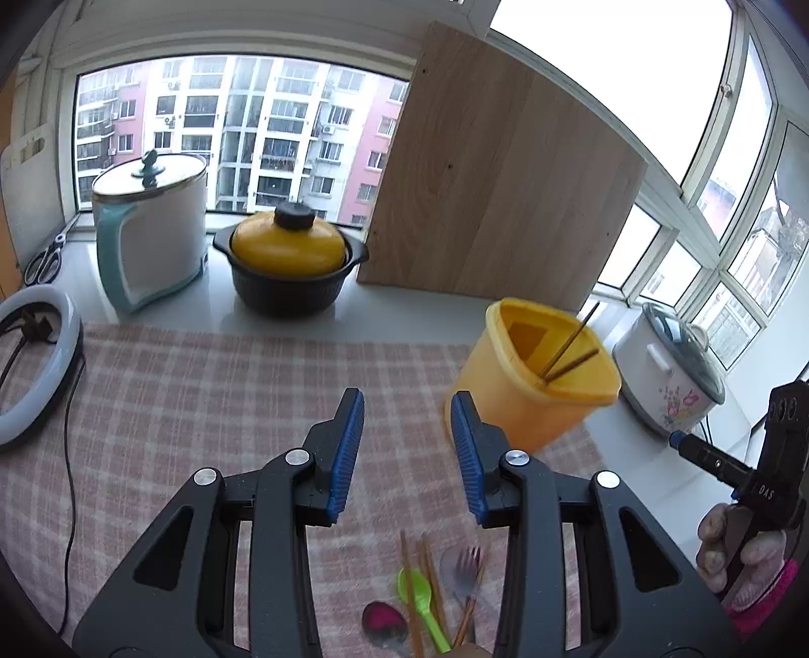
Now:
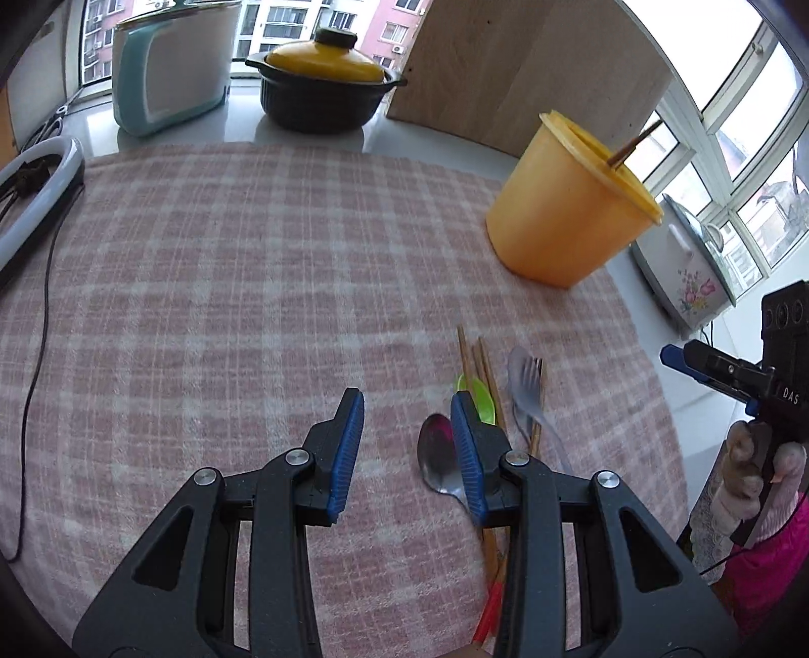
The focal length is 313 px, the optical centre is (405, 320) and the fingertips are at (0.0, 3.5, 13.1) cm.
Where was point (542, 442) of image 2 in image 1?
[476, 609]
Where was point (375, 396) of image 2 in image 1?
[331, 585]
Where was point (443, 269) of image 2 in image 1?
[395, 472]
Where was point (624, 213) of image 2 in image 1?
[568, 410]
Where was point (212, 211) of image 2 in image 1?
[195, 420]
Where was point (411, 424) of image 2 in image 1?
[359, 603]
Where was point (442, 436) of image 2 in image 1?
[382, 620]
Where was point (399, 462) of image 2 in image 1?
[350, 628]
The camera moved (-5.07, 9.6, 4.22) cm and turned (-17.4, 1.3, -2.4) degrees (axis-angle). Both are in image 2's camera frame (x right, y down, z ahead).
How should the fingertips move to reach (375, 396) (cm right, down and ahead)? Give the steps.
Match in image 1: (331, 585)
Lens distortion: too large to triangulate
Depth ≈ 17.8 cm
Right of the camera = (x - centre x) · depth / focal length = (375 - 405) · 17.8 / 313 = -1.7 cm
Down from the camera = (y - centre y) · depth / focal length = (396 - 320) · 17.8 / 313 = 4.3 cm
Offset = (right, down, depth) - fingertips = (-1.7, 4.3, 17.8) - (0.0, 3.5, 13.1) = (-1.7, 0.8, 4.7) cm
Would closing now pinch that exact spot? no
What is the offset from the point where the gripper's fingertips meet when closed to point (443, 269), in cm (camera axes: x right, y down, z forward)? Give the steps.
Match in image 1: (395, 472)
Lens distortion: too large to triangulate
Depth ≈ 25.2 cm
Right of the camera = (x - centre x) · depth / focal length = (443 - 405) · 25.2 / 313 = 3.1 cm
Down from the camera = (y - centre y) · depth / focal length = (269 - 320) · 25.2 / 313 = -4.1 cm
Offset = (right, down, depth) - fingertips = (3.1, -4.1, 25.2) - (0.0, 3.5, 13.1) = (3.1, -7.6, 12.1) cm
Would closing now pinch that exact spot? no
